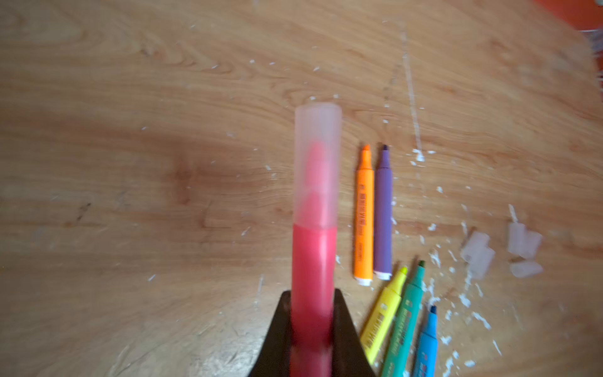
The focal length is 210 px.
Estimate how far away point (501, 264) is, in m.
0.264
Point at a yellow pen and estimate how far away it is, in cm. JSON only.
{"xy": [386, 307], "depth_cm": 19.1}
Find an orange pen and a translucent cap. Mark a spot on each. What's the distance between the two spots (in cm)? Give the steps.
Orange pen: pixel (365, 190), depth ≈ 20.2 cm
Translucent cap: pixel (317, 117), depth ≈ 7.7 cm
Difference across the image ≈ 6.1 cm
Depth difference = 20.2 - 7.7 = 12.5 cm
Distance = √(difference across the image² + depth difference²) = √(6.1² + 12.5²) = 13.9 cm
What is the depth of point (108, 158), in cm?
14.6
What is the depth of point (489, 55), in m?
0.335
